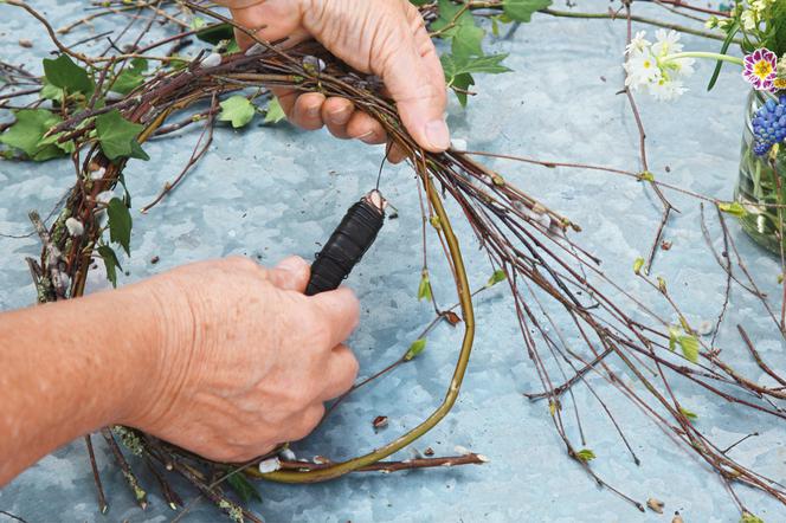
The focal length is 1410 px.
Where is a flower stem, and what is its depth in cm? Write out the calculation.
Location: (703, 56)
Endpoints: (662, 58), (741, 58)
Size in pixels = 741 − 662 = 79 px
True size ≈ 4.7 cm
Distance = focal length × true size / size in pixels = 1410 × 4.7 / 79 = 83.9 cm
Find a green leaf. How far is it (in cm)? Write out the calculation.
Location: (723, 52)
Endpoints: (708, 90), (736, 20)
Size in pixels = √((736 − 708)² + (90 − 20)²) = 75 px
True size ≈ 4.6 cm
Distance = focal length × true size / size in pixels = 1410 × 4.6 / 75 = 86.5 cm
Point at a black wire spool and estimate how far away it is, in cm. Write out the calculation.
Location: (347, 244)
Endpoints: (311, 295), (381, 195)
Size in pixels = √((381 − 311)² + (295 − 195)²) = 122 px
True size ≈ 6.9 cm
Distance = focal length × true size / size in pixels = 1410 × 6.9 / 122 = 79.7 cm
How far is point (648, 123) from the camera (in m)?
1.014
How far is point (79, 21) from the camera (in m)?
1.128
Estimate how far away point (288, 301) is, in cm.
76.2
